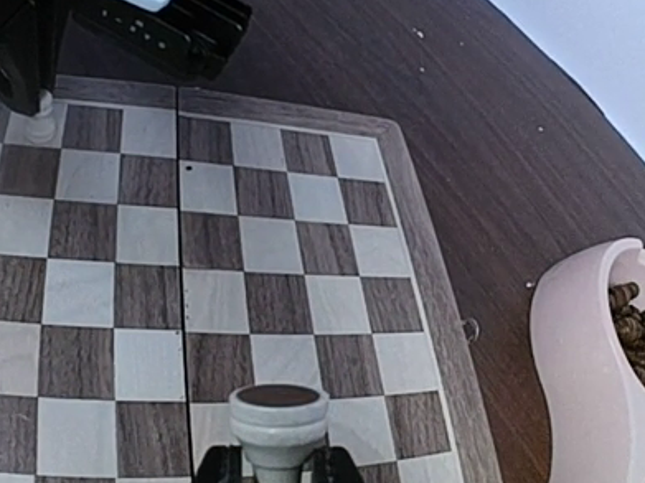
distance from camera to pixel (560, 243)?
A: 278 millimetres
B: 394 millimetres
B

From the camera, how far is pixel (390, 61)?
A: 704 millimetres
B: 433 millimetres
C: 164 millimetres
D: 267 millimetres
B

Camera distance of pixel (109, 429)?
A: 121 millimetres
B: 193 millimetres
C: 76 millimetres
B

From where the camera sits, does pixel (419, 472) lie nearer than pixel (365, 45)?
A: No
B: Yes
B

